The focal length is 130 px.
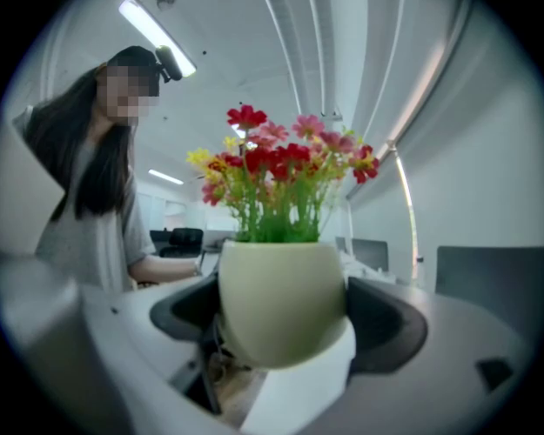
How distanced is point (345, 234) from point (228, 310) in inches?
109.99

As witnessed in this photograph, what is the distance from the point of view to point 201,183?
16.172 feet

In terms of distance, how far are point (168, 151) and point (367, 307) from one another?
4615 millimetres

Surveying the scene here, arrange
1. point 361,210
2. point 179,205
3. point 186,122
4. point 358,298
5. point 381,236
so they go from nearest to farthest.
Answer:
point 358,298, point 381,236, point 361,210, point 186,122, point 179,205

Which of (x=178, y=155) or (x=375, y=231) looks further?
(x=178, y=155)

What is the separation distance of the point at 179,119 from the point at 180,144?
0.938 m

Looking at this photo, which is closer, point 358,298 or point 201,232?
point 358,298

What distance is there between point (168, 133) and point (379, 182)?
407.1 centimetres

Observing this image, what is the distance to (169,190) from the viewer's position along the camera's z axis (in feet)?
13.518

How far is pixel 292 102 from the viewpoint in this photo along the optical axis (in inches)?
68.60

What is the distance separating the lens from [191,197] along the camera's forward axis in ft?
16.411

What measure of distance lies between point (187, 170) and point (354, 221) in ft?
17.271

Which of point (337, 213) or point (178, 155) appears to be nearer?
point (337, 213)

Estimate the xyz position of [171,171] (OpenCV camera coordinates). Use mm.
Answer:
(-3768, -1690, 4065)

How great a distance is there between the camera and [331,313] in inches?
2.38

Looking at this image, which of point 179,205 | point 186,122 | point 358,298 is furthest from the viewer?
point 179,205

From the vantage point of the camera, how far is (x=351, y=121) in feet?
2.742

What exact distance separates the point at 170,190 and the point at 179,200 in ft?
1.801

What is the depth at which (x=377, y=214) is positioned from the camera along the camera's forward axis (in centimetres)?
124.7

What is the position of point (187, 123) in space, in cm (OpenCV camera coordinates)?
(-178.4, -195.9, 213.6)

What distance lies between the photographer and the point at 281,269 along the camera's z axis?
5.8 cm

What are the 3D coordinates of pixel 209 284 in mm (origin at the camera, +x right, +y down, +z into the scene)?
(-39, 42, 73)

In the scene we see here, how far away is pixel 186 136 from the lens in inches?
98.24
